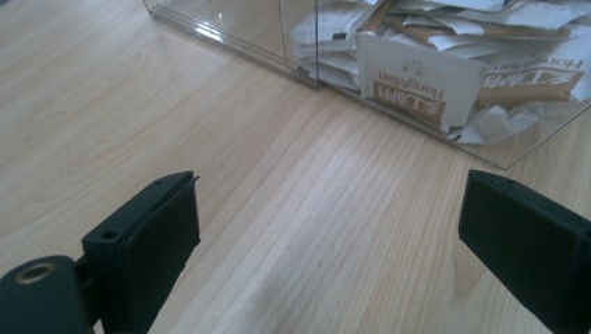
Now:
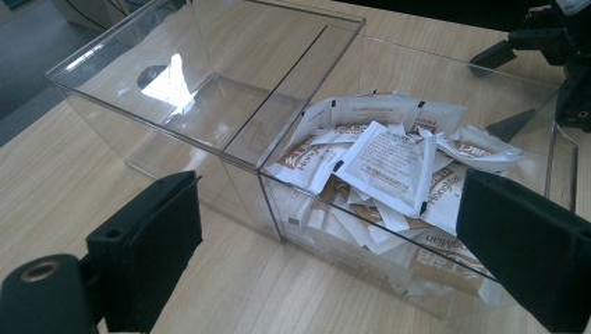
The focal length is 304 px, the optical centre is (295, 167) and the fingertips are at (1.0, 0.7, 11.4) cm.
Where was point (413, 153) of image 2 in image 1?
out of view
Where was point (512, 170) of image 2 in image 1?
out of view
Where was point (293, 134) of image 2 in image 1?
out of view
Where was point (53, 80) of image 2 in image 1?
out of view
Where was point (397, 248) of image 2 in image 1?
[466, 59]
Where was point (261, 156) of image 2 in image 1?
out of view
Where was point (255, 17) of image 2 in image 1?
out of view
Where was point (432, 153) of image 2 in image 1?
out of view
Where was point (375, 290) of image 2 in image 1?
[421, 138]
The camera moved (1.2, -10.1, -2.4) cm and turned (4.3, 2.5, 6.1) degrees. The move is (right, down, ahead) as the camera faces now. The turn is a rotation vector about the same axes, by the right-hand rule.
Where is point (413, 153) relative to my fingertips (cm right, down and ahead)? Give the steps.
Same point in image 1: out of view, so can't triangulate
Depth ≈ 18.7 cm
Right of the camera = (x - centre x) * depth / focal length = (413 - 295) * 18.7 / 304 = 7.3 cm
Down from the camera = (y - centre y) * depth / focal length = (153 - 167) * 18.7 / 304 = -0.9 cm
From the fingertips = (right, down, depth) - fingertips = (7.3, -0.9, 18.7) - (1.0, 0.7, 11.4) = (6.3, -1.6, 7.3) cm
Between the fingers? no
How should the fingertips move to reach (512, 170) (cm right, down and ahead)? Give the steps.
Same point in image 1: out of view, so can't triangulate
Depth ≈ 19.9 cm
Right of the camera = (x - centre x) * depth / focal length = (512 - 295) * 19.9 / 304 = 14.2 cm
Down from the camera = (y - centre y) * depth / focal length = (170 - 167) * 19.9 / 304 = 0.2 cm
From the fingertips = (right, down, depth) - fingertips = (14.2, 0.2, 19.9) - (1.0, 0.7, 11.4) = (13.2, -0.5, 8.5) cm
Between the fingers? no
